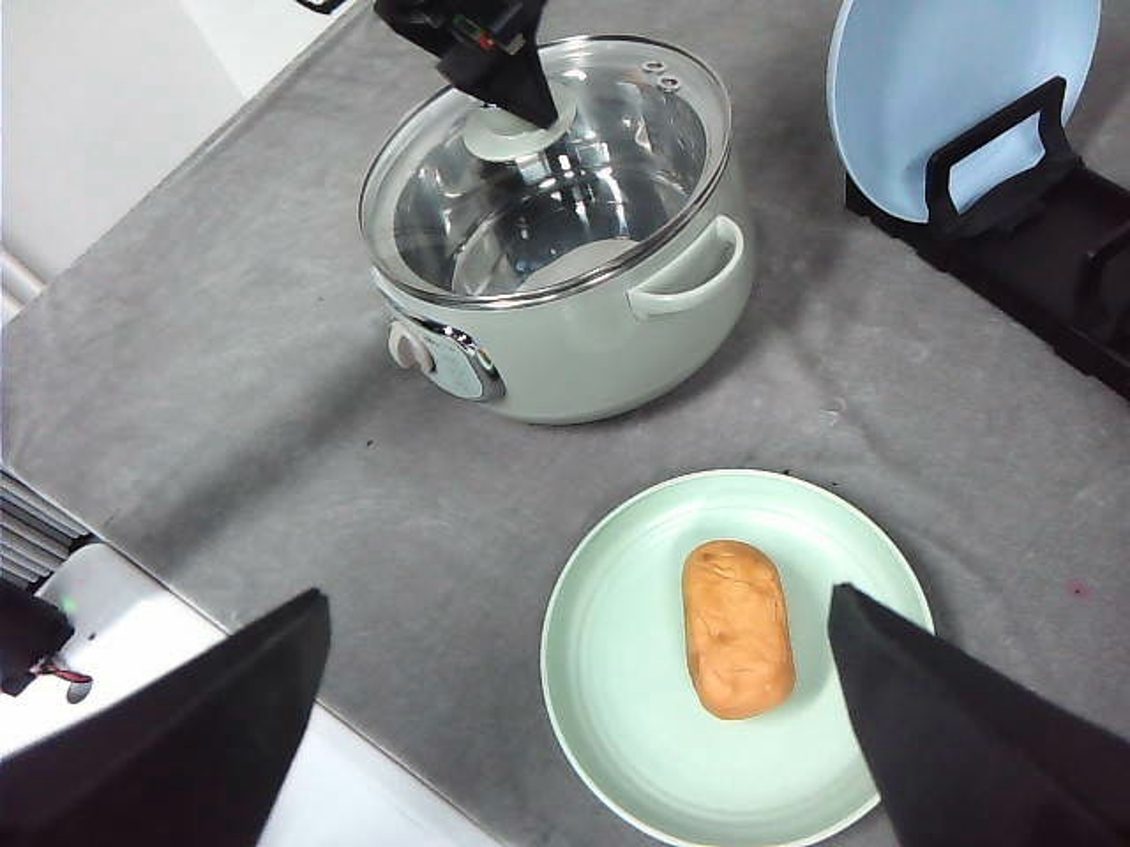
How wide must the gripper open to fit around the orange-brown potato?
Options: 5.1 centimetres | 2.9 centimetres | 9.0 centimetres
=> 5.1 centimetres
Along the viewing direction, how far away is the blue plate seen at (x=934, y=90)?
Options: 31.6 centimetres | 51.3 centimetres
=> 51.3 centimetres
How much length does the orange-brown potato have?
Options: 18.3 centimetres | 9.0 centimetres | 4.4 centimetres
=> 9.0 centimetres
